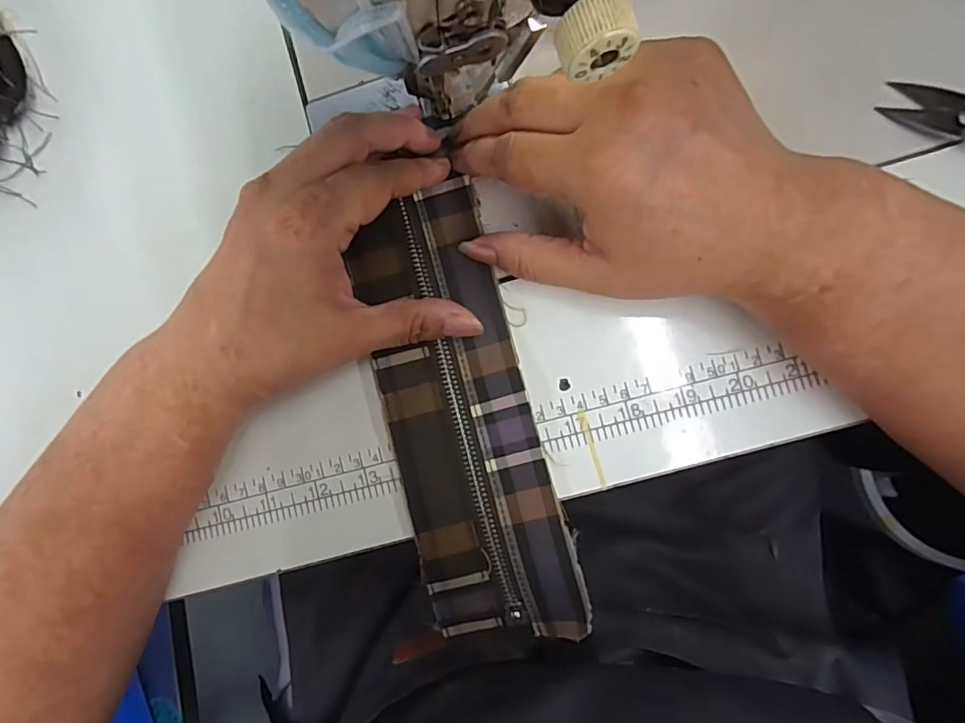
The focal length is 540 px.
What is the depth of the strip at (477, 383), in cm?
25.9
